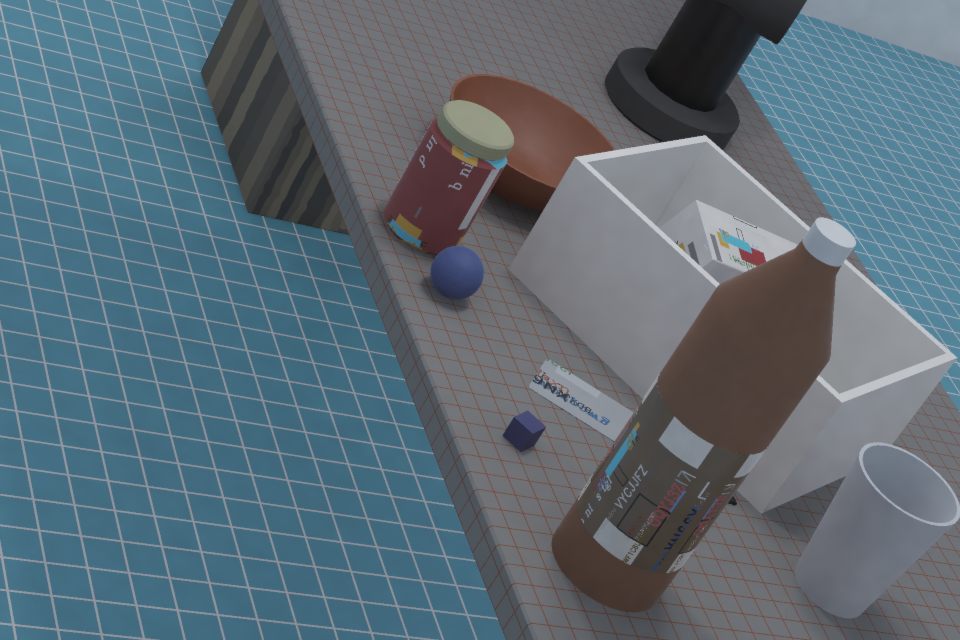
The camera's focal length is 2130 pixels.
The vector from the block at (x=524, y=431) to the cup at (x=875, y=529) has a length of 0.27 metres.
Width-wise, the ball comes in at 0.04 metres.
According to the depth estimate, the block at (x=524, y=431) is 1.58 metres from the camera.
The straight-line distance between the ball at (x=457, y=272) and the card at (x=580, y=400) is 0.14 metres.
